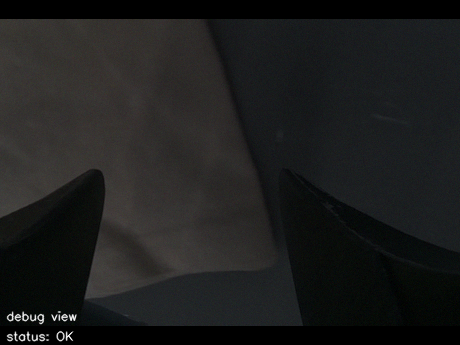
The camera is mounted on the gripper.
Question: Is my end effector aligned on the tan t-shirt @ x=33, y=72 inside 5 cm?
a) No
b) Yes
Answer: a

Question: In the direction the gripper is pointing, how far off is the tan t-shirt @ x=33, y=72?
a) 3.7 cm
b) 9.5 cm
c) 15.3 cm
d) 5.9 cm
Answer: d

